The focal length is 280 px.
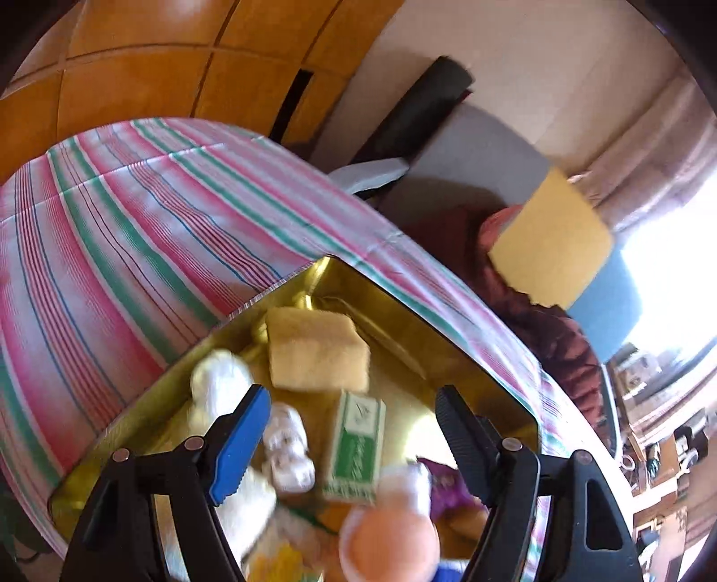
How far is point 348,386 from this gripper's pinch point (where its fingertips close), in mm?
47

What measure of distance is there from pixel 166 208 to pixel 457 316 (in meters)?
0.382

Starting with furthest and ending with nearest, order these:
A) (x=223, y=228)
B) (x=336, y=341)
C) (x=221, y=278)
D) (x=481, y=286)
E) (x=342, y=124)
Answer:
(x=342, y=124)
(x=481, y=286)
(x=223, y=228)
(x=221, y=278)
(x=336, y=341)

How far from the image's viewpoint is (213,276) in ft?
0.716

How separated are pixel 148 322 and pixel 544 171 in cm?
106.4

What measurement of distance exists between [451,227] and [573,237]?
493 millimetres

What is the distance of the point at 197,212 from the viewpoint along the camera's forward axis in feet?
0.829

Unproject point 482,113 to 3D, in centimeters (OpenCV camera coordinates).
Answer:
(45.0, -68.8, 68.6)

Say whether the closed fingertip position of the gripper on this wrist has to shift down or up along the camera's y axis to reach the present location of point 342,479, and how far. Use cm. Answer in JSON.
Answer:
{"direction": "down", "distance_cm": 5.8}

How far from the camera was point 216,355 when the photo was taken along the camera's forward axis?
139 mm

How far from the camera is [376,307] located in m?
0.248

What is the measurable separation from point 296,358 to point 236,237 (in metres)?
0.165

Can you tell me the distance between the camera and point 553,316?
0.576 m

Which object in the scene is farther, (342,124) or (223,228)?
(342,124)

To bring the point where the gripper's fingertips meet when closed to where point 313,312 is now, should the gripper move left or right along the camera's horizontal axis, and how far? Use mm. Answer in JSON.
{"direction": "left", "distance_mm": 27}

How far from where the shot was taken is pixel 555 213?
0.694 m

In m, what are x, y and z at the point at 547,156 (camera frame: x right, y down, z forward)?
(0.791, -0.634, 0.768)

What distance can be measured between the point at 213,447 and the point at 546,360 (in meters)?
0.727

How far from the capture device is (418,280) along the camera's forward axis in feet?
1.171

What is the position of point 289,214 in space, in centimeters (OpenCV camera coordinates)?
(-7.9, -12.3, 32.5)

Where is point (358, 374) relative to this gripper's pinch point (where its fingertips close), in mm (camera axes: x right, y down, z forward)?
(4, 6, 48)

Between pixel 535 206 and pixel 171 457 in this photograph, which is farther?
pixel 535 206

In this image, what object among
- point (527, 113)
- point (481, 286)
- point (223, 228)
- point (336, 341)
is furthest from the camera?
point (527, 113)

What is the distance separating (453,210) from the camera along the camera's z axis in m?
0.754

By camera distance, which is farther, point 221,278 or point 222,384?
point 221,278

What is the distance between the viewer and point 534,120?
71.0 centimetres

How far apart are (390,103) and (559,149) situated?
2.446ft
